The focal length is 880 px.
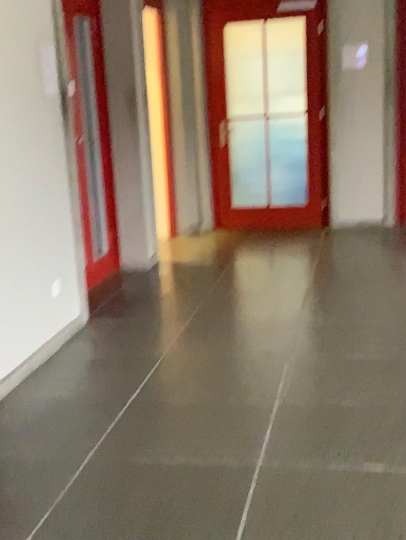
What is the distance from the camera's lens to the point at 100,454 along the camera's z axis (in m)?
3.52

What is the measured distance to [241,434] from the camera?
3.67 metres

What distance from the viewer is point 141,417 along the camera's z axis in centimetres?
390

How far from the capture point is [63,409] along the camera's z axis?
4.08 m

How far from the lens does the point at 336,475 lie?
324 centimetres
